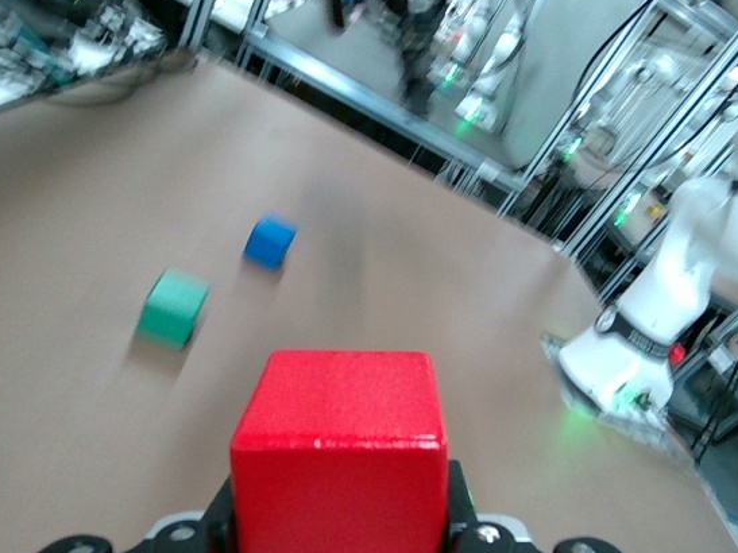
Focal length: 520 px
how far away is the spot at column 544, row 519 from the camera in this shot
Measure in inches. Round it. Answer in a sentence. From where the picture was taken, the spot at column 544, row 519 is about 24 inches away.
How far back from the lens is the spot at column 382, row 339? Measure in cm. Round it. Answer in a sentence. The distance from the camera to the spot at column 382, row 339 is 75 centimetres.
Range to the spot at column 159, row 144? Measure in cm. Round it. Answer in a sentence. From the viewpoint of this photo, the spot at column 159, row 144 is 89 centimetres away.
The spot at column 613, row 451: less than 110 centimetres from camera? yep
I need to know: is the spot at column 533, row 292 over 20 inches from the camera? yep
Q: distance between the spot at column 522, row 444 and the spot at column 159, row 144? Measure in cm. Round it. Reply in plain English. Straight-line distance, the spot at column 522, row 444 to the spot at column 159, row 144: 74 centimetres.
